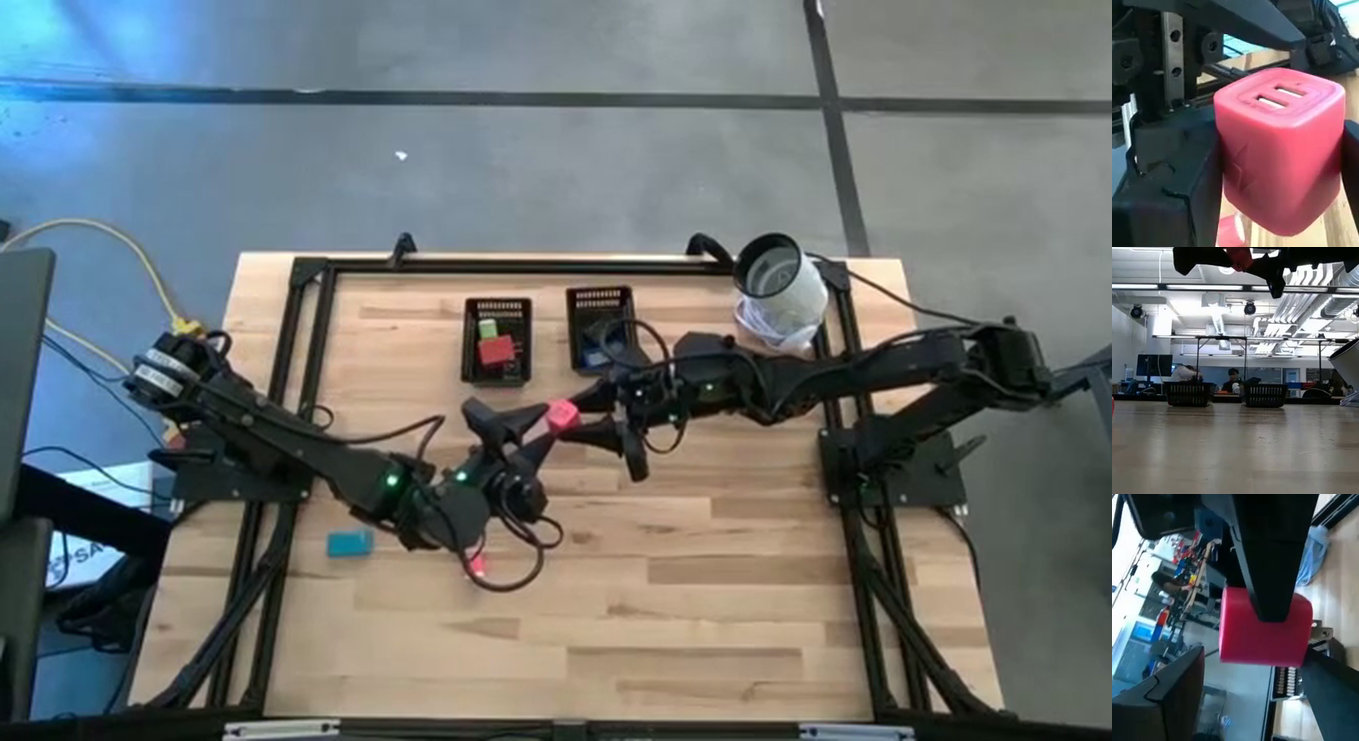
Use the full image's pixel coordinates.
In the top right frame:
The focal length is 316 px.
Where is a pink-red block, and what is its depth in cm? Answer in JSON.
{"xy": [1278, 146], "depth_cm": 8.5}
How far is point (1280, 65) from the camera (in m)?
0.636
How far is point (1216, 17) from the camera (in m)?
0.128
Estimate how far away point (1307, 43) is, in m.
0.566
